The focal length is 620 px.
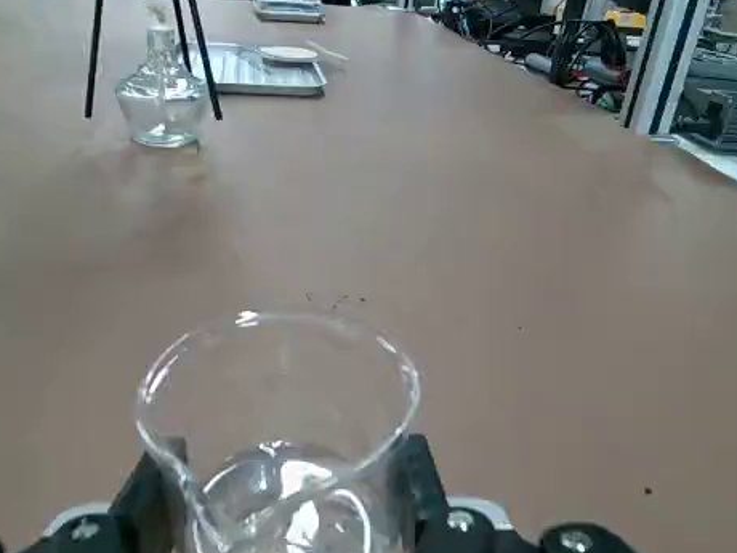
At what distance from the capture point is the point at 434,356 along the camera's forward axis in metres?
0.29

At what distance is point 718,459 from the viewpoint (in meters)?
0.26

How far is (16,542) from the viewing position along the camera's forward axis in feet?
0.61

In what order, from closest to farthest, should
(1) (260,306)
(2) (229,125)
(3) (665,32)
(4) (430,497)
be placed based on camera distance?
(4) (430,497) < (1) (260,306) < (2) (229,125) < (3) (665,32)

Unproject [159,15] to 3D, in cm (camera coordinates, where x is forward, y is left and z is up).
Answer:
(48.9, 17.3, 21.6)

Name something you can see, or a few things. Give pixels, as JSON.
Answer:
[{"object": "clear beaker", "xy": [279, 462]}]

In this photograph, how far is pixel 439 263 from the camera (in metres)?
0.38

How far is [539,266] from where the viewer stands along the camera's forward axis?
0.39 meters

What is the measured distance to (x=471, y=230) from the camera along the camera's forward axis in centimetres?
42.7

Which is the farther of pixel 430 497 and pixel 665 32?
pixel 665 32

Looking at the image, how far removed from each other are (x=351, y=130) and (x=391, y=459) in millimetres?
498

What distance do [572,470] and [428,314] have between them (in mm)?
110

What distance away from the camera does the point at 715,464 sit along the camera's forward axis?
0.25 meters

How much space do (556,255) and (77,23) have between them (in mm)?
1001

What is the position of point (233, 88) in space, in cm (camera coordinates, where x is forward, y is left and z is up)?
(68.9, 15.5, 21.4)

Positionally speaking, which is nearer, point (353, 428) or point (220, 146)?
point (353, 428)

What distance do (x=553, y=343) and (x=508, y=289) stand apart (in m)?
0.05

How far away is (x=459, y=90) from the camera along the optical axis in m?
0.82
